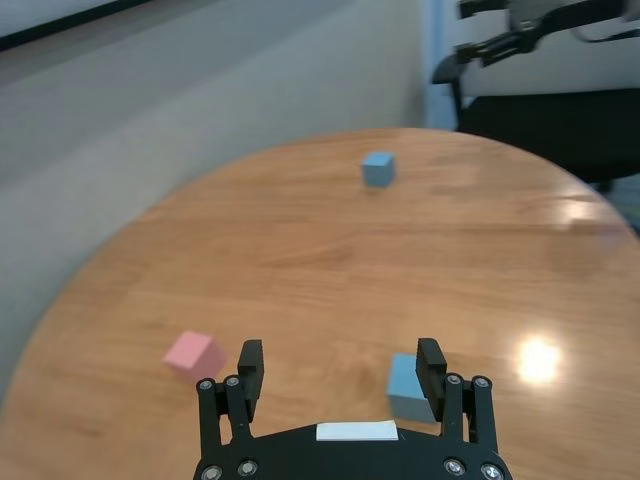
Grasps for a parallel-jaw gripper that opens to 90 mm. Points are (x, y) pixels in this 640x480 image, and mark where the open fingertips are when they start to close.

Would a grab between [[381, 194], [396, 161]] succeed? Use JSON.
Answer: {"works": true}

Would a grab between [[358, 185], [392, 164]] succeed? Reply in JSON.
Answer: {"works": true}

